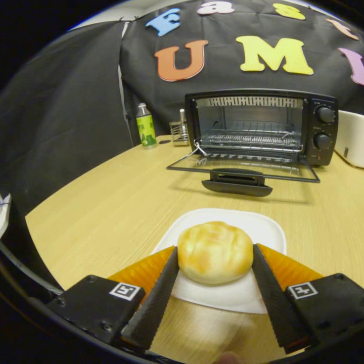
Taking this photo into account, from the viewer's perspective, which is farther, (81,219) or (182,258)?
(81,219)

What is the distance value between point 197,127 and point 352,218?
0.37 m

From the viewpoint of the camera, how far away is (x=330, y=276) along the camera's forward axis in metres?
0.04

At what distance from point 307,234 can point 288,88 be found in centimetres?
69.4

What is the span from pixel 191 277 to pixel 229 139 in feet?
1.31

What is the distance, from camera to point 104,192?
1.107 feet

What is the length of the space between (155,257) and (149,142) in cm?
51.5

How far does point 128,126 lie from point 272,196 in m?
0.93

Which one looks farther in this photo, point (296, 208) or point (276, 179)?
point (276, 179)

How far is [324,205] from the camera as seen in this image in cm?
17.0

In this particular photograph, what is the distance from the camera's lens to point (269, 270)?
8.3 cm

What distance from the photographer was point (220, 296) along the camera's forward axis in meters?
0.10

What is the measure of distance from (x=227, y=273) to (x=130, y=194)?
0.832 feet

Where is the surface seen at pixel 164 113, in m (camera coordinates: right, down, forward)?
(-0.110, -0.402, 0.778)

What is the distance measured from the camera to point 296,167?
0.28 meters

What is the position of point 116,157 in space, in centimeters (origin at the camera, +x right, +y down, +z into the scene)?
(-26.0, -10.7, 59.3)

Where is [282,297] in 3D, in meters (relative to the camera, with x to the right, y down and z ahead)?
(0.048, 0.072, 0.050)

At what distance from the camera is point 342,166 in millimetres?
256

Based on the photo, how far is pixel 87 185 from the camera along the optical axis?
39.9 centimetres

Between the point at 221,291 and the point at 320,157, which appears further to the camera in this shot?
the point at 320,157

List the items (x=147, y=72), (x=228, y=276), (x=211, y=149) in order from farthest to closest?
(x=147, y=72) → (x=211, y=149) → (x=228, y=276)

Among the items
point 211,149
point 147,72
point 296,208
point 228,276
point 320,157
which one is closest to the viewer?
point 228,276

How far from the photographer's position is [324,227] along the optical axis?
13.8 centimetres
